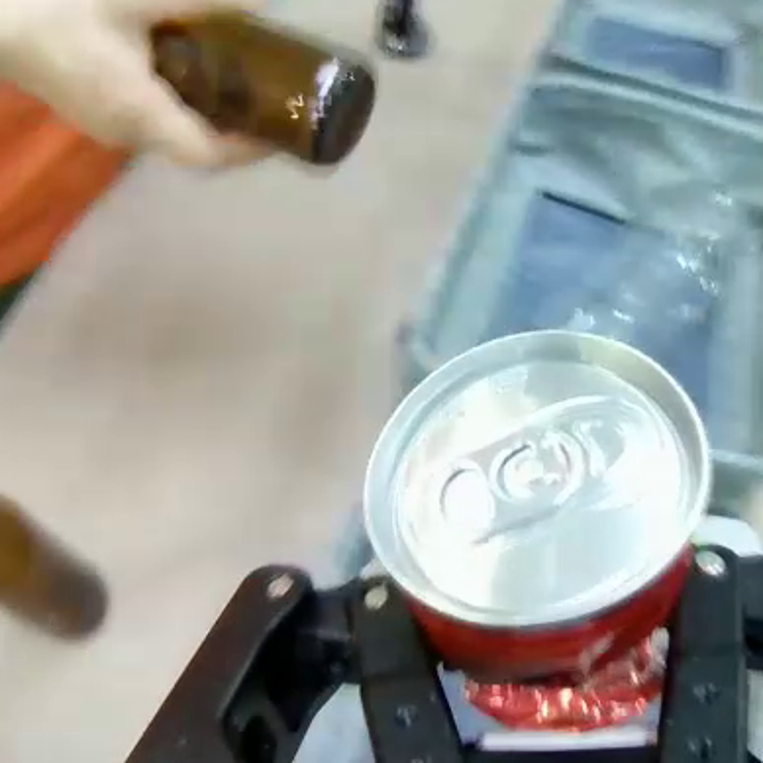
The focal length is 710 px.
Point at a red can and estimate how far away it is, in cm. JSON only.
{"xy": [538, 479], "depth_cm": 9.7}
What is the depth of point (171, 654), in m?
0.343
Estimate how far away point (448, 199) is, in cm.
56.8
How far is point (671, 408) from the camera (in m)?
0.099
